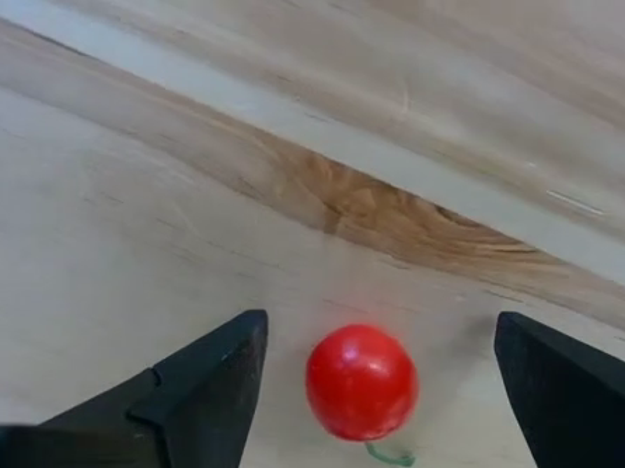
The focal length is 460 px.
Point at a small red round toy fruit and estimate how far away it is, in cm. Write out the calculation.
Position in the image: (360, 381)
Endpoints: (357, 442), (367, 325)
Apparent size = sqrt((367 - 357)^2 + (442 - 325)^2) = 117 px
Real size ≈ 2.7 cm
Depth = focal length * real size / apparent size = 460 * 2.7 / 117 = 10.6 cm
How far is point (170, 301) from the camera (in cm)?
10.4
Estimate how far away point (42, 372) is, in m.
0.111
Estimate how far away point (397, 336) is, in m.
0.110
